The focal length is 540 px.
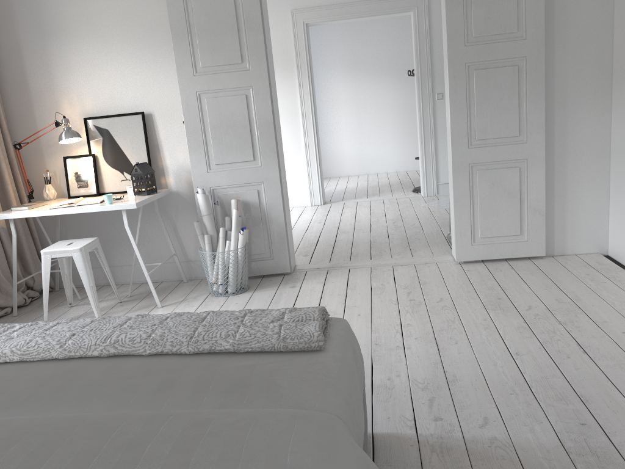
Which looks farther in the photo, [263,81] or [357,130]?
[357,130]

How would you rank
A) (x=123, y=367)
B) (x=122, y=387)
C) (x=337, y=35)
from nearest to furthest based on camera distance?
1. (x=122, y=387)
2. (x=123, y=367)
3. (x=337, y=35)

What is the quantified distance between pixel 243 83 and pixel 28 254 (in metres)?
2.18

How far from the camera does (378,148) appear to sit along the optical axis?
32.3 feet

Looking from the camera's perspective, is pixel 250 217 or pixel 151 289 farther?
pixel 250 217

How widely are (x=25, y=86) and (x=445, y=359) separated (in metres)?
3.78

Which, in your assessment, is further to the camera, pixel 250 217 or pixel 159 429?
pixel 250 217

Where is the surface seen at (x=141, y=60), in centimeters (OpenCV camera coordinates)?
(-131, -131, 414)

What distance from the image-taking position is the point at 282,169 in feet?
14.2

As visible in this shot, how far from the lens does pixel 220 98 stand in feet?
13.2

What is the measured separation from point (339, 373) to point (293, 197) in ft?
19.2

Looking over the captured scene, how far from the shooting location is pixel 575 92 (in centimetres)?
388

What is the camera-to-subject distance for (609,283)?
138 inches

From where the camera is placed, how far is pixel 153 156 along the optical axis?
14.1 ft

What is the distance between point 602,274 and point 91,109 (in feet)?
13.0

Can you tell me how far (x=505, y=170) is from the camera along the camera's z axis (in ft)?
13.1

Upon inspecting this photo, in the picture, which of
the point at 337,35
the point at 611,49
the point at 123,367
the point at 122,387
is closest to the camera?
the point at 122,387

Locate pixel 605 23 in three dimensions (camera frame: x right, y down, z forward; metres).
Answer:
(2.03, -1.45, 3.76)

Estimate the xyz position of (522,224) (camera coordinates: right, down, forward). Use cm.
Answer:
(158, -6, 408)

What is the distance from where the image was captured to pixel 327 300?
3716 mm

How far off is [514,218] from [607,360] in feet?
5.52

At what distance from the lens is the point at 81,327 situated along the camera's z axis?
1937 mm

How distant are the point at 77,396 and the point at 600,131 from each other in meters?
3.83
